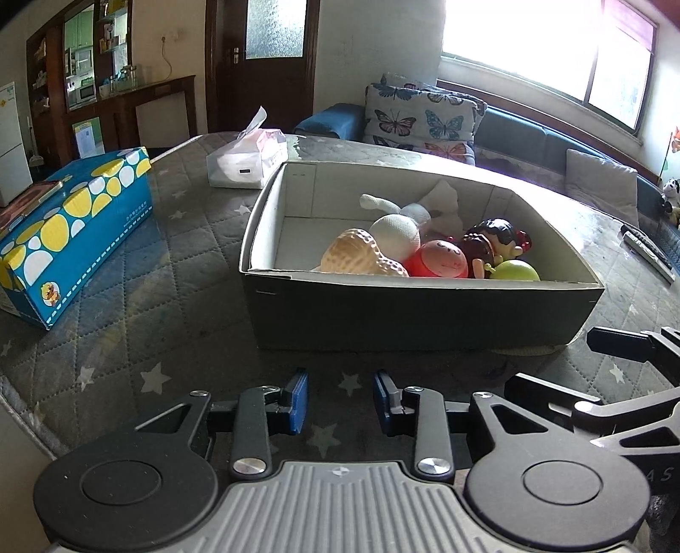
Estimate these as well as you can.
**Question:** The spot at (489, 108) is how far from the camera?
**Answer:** 1.483 m

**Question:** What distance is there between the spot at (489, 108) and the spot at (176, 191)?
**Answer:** 1.836 m

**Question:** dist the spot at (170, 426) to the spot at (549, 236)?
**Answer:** 0.336 m

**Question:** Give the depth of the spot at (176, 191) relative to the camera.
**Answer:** 0.396 m

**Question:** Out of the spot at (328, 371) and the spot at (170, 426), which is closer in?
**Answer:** the spot at (170, 426)

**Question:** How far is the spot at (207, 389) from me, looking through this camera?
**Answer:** 0.187 m

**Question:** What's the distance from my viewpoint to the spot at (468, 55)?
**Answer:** 1.807 m

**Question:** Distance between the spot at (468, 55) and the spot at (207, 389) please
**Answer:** 2.782 m

